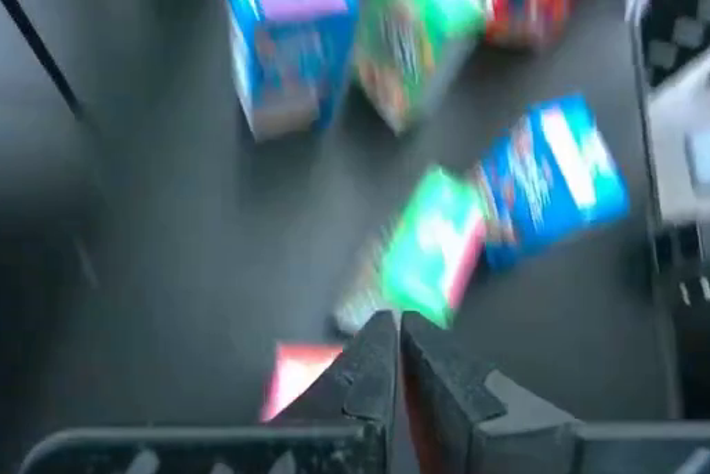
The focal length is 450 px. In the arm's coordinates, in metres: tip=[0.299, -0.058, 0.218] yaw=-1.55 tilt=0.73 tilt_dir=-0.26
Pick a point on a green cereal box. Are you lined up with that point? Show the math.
Green cereal box: pixel (416, 39)
Where the gripper would land if lowered straight down: (298, 385)
Gap right in the image ≈ 0.066 m
Gap up in the image ≈ 0.238 m
Image right, in the arm's axes = (cos(yaw), sin(yaw)) = (cos(-1.55), sin(-1.55)) = (0.021, -1.000)
Image up, in the arm's axes = (-sin(yaw), cos(yaw)) = (1.000, 0.021)
Move = gap right × image right + gap up × image up = 0.066 × (0.021, -1.000) + 0.238 × (1.000, 0.021) = (0.239, -0.061) m
Target = tip + move = (0.299, -0.058) + (0.239, -0.061) = (0.538, -0.119) m
Distance to move = √(0.239² + (-0.061)²) = 0.247 m
Lined up (within 0.02 m)? 0.247 ≥ 0.02, so no
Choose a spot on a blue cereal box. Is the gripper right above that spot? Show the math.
Blue cereal box: pixel (549, 176)
Where the gripper would land if lowered straight down: (298, 385)
Gap right in the image ≈ 0.146 m
Gap up in the image ≈ 0.126 m
Image right, in the arm's axes = (cos(yaw), sin(yaw)) = (cos(-1.55), sin(-1.55)) = (0.021, -1.000)
Image up, in the arm's axes = (-sin(yaw), cos(yaw)) = (1.000, 0.021)
Move = gap right × image right + gap up × image up = 0.146 × (0.021, -1.000) + 0.126 × (1.000, 0.021) = (0.129, -0.143) m
Target = tip + move = (0.299, -0.058) + (0.129, -0.143) = (0.428, -0.201) m
Distance to move = √(0.129² + (-0.143)²) = 0.193 m
Lined up (within 0.02 m)? 0.193 ≥ 0.02, so no
